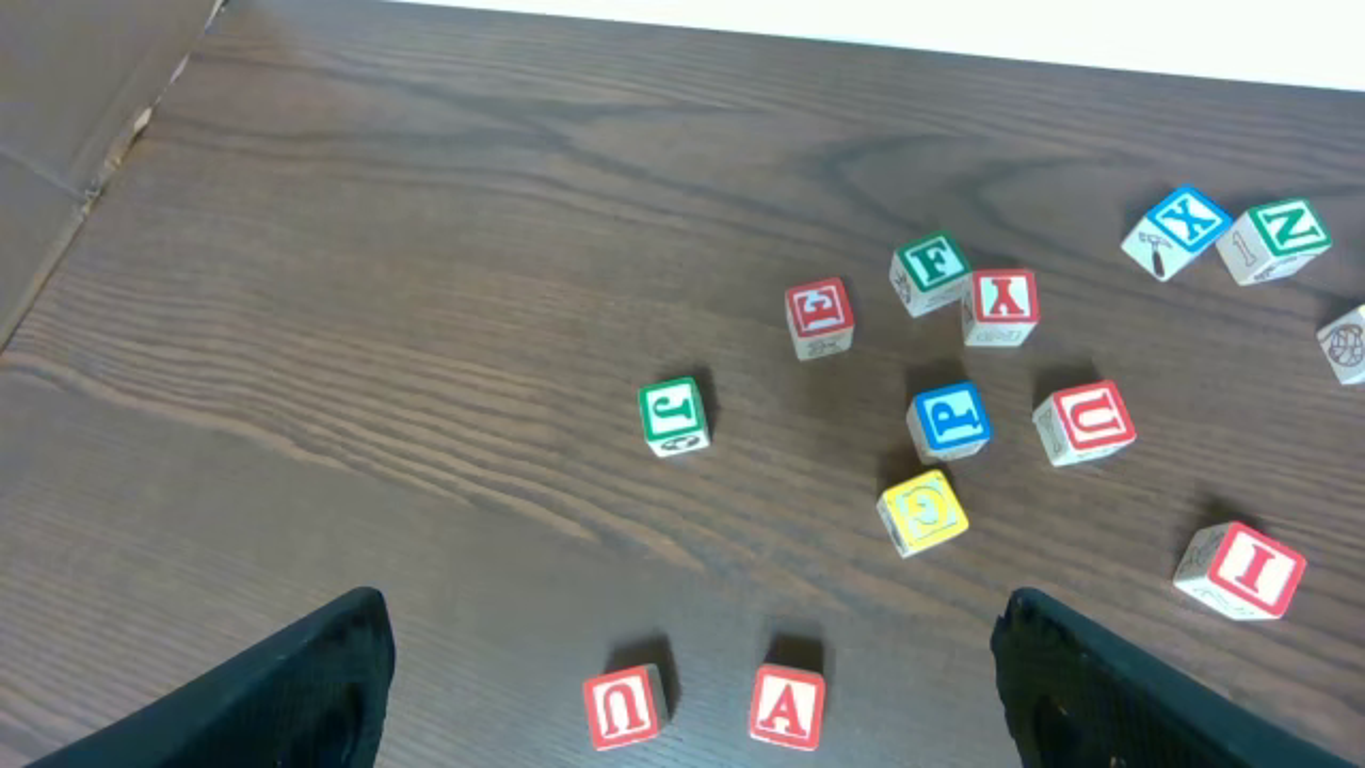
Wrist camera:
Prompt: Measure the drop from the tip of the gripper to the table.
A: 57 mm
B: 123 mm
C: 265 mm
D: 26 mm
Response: C

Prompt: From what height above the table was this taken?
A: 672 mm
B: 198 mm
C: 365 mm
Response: C

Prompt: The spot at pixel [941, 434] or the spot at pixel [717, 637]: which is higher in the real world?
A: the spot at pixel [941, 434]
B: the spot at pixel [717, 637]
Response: A

